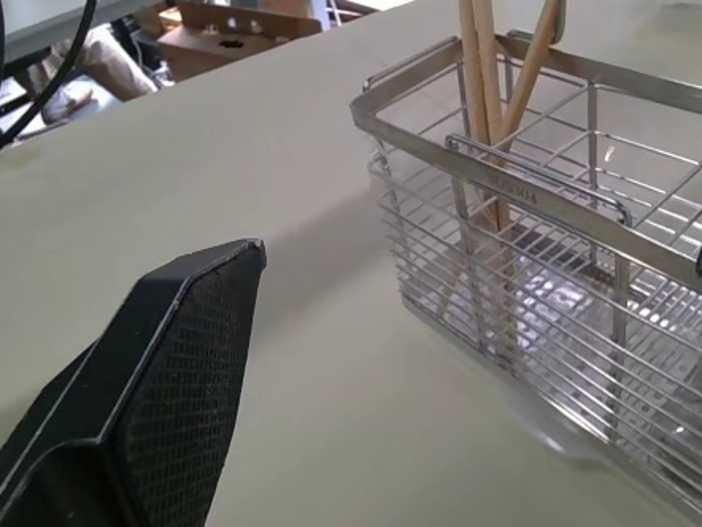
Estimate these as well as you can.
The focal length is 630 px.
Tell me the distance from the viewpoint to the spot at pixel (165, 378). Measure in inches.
Around 2.7 inches.
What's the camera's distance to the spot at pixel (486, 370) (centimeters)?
It's about 31.5 centimeters away.
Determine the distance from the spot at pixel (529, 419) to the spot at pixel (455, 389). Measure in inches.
~1.6 inches
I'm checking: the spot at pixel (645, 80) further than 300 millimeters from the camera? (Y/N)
N.
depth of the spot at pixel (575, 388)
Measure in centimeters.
Approximately 28.5 centimeters.
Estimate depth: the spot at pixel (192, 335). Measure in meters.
Estimated at 0.074 meters.
